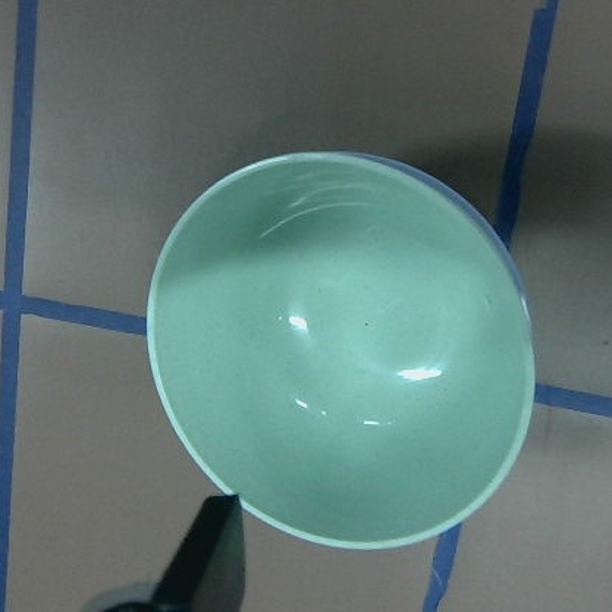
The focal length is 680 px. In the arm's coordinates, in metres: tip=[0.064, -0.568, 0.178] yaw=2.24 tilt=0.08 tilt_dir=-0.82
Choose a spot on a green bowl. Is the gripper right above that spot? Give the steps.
Green bowl: pixel (341, 336)
Where the gripper would land: (449, 349)
Error right in the picture ≈ -0.051 m
Error up in the picture ≈ 0.003 m
Picture right, in the arm's axes = (cos(yaw), sin(yaw)) = (cos(2.24), sin(2.24)) = (-0.620, 0.784)
Picture up, in the arm's axes = (-sin(yaw), cos(yaw)) = (-0.784, -0.620)
Move = error right · picture right + error up · picture up = -0.051 · (-0.620, 0.784) + 0.003 · (-0.784, -0.620) = (0.029, -0.042) m
Target = tip + move = (0.064, -0.568) + (0.029, -0.042) = (0.093, -0.610) m
Length of the move = √(0.029² + (-0.042)²) = 0.051 m
Lined up (within 0.02 m)? 0.051 ≥ 0.02, so no
